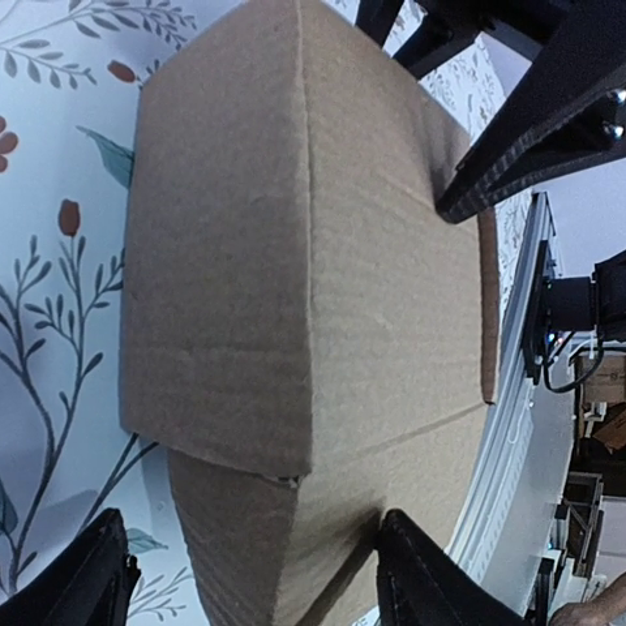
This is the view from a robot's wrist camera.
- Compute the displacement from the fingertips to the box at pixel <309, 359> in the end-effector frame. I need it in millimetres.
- 9 millimeters right, then 48 millimeters up, then 0 millimeters back
